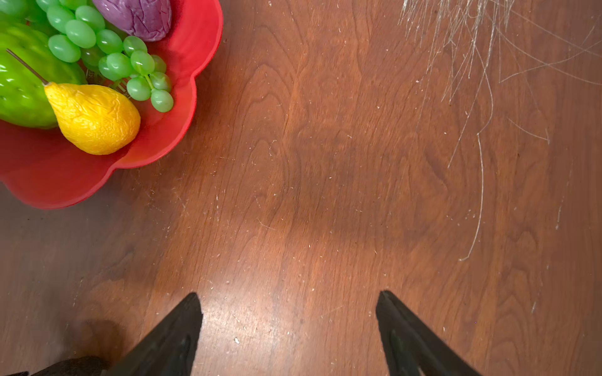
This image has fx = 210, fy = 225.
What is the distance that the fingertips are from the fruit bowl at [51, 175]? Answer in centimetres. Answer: 22 centimetres
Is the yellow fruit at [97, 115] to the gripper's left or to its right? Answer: left
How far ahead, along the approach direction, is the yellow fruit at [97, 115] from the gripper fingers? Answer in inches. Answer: 4 inches
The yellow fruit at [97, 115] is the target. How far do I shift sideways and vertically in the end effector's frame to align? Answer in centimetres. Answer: left: 15 centimetres, then up: 6 centimetres
